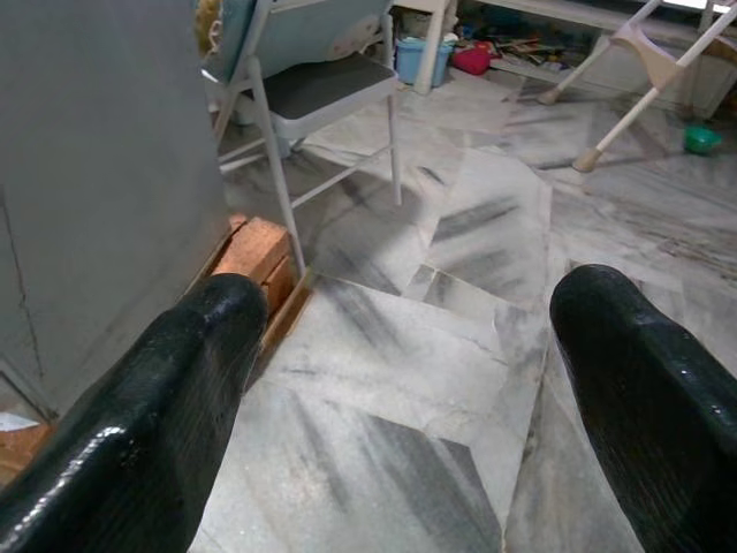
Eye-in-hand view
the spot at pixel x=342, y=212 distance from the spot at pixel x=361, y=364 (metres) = 0.50
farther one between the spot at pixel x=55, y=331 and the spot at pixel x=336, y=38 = spot at pixel x=336, y=38
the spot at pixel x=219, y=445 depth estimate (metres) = 0.09
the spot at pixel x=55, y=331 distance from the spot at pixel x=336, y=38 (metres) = 0.79
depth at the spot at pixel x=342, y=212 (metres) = 1.33
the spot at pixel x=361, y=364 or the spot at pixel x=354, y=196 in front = spot at pixel x=361, y=364
